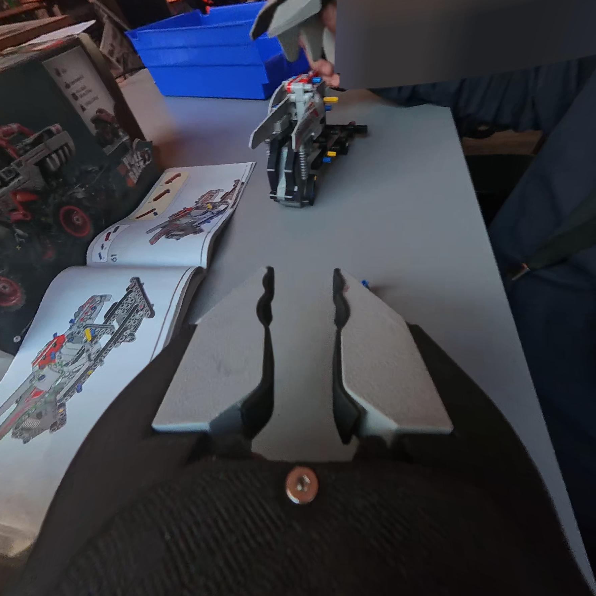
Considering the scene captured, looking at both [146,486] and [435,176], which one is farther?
[435,176]

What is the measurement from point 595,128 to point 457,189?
97 mm

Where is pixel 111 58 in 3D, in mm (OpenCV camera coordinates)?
(-1742, -2249, 2576)

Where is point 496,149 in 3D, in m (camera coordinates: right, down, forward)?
(1.084, -0.810, 1.440)

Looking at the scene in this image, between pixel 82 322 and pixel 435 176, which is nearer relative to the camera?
pixel 82 322

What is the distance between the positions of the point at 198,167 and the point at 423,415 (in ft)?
1.329

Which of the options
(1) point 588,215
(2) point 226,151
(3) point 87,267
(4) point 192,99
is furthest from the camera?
(4) point 192,99

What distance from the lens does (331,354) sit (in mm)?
186

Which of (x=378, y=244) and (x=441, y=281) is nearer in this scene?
(x=441, y=281)

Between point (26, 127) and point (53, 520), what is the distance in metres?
0.297

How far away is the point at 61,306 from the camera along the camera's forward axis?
22.8 centimetres

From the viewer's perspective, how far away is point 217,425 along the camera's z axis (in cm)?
6.5

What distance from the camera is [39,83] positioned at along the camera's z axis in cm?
22.8

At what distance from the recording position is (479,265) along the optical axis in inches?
8.33

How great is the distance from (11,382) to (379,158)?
0.405m

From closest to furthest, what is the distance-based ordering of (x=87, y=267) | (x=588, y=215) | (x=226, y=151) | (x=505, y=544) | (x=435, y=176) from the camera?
(x=505, y=544), (x=588, y=215), (x=87, y=267), (x=435, y=176), (x=226, y=151)

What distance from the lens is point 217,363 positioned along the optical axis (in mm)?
80

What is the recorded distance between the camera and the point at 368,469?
5.2 cm

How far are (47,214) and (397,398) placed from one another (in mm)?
307

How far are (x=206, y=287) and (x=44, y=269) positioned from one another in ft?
0.442

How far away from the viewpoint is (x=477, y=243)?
0.225 meters

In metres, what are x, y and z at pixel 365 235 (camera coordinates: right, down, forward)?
(0.063, -0.058, 0.249)

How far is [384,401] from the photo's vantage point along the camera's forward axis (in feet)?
0.224
